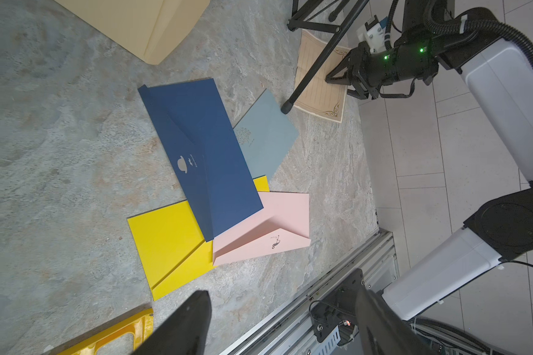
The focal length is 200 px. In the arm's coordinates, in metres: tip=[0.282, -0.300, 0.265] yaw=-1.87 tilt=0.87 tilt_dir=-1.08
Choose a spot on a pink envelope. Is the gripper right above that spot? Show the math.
Pink envelope: at (273, 230)
Going straight down, the gripper lands at: (170, 236)
Offset right in the picture ~ 0.157 m
Offset up in the picture ~ -0.003 m
Picture right, in the arm's axes = (cos(yaw), sin(yaw)) = (cos(-1.87), sin(-1.87)) = (-0.295, -0.956)
Picture up, in the arm's axes = (-sin(yaw), cos(yaw)) = (0.956, -0.295)
Move = offset right * picture right + offset up * picture up = 0.157 * (-0.295, -0.956) + (-0.003) * (0.956, -0.295) = (-0.049, -0.149) m
Goal = tip + move = (0.282, -0.300) + (-0.049, -0.149) = (0.233, -0.449) m
Distance to move = sqrt((-0.049)**2 + (-0.149)**2) = 0.157 m
Lined up (within 0.02 m)? 0.157 >= 0.02, so no
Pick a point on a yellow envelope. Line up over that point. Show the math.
Yellow envelope: at (174, 248)
Going straight down, the gripper lands at: (170, 236)
Offset right in the picture ~ 0.005 m
Offset up in the picture ~ -0.017 m
Picture right, in the arm's axes = (cos(yaw), sin(yaw)) = (cos(-1.87), sin(-1.87)) = (-0.295, -0.956)
Picture up, in the arm's axes = (-sin(yaw), cos(yaw)) = (0.956, -0.295)
Move = offset right * picture right + offset up * picture up = 0.005 * (-0.295, -0.956) + (-0.017) * (0.956, -0.295) = (-0.018, 0.000) m
Goal = tip + move = (0.282, -0.300) + (-0.018, 0.000) = (0.264, -0.300) m
Distance to move = sqrt((-0.018)**2 + 0.000**2) = 0.018 m
Lined up to begin with (within 0.02 m)? 0.018 < 0.02, so yes
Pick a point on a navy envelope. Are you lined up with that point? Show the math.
Navy envelope: at (186, 111)
Going straight down, the gripper lands at: (170, 236)
Offset right in the picture ~ 0.011 m
Offset up in the picture ~ 0.172 m
Picture right, in the arm's axes = (cos(yaw), sin(yaw)) = (cos(-1.87), sin(-1.87)) = (-0.295, -0.956)
Picture up, in the arm's axes = (-sin(yaw), cos(yaw)) = (0.956, -0.295)
Move = offset right * picture right + offset up * picture up = 0.011 * (-0.295, -0.956) + 0.172 * (0.956, -0.295) = (0.161, -0.061) m
Goal = tip + move = (0.282, -0.300) + (0.161, -0.061) = (0.443, -0.361) m
Distance to move = sqrt(0.161**2 + (-0.061)**2) = 0.172 m
Lined up (within 0.02 m)? 0.172 >= 0.02, so no
